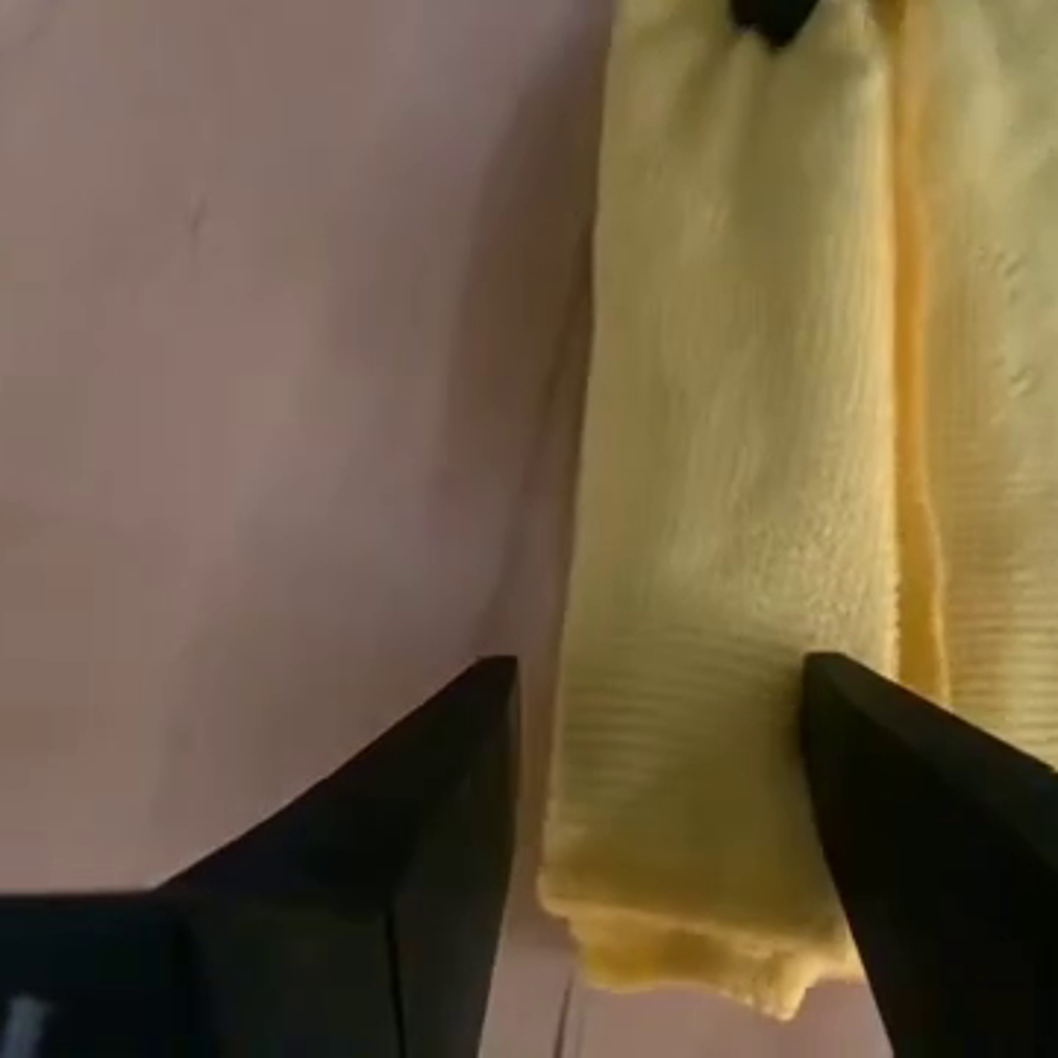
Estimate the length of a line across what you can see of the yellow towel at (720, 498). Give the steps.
Real size ≈ 3.8 cm
Opposite edges: (579, 487), (893, 513)
Size in pixels = √((893 − 579)² + (513 − 487)²) = 315 px
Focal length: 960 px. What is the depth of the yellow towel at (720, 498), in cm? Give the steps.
Depth = focal length × real size / size in pixels = 960 × 3.8 / 315 = 11.6 cm
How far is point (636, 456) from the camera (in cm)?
11.6
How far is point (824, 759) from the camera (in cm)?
9.7
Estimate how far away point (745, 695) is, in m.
0.107
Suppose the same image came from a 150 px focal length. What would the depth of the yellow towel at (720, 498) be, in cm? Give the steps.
Depth = focal length × real size / size in pixels = 150 × 3.8 / 315 = 1.8 cm
